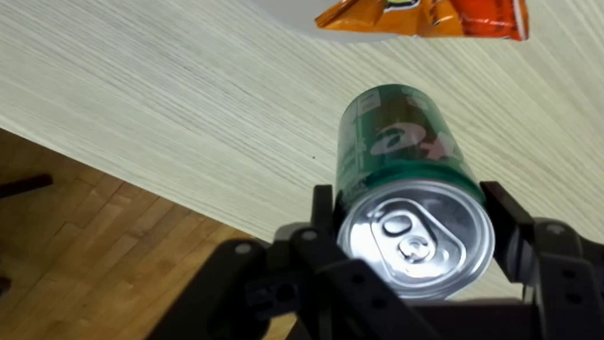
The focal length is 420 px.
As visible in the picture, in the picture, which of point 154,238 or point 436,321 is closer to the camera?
point 436,321

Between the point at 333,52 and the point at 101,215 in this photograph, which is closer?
the point at 333,52

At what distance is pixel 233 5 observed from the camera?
0.34 m

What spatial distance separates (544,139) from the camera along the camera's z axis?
434 mm

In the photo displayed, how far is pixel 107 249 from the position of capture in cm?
157.6

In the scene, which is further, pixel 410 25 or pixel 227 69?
pixel 227 69

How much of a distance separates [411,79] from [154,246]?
140.0 centimetres

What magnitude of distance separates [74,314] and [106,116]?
1.74 metres

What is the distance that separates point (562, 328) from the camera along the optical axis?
7.4cm

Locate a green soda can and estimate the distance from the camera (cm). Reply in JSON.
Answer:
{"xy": [397, 138], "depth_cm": 15.3}

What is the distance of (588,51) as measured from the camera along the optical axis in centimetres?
37.1

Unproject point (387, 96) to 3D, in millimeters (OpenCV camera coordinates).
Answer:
(38, -33, 186)

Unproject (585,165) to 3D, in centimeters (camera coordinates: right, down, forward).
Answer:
(32.4, -0.5, 46.0)

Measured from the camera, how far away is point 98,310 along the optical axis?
1.81m

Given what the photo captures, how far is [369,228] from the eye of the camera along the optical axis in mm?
143

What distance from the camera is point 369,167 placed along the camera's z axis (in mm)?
145

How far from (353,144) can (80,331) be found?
210.6 cm

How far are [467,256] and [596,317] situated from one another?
0.07m
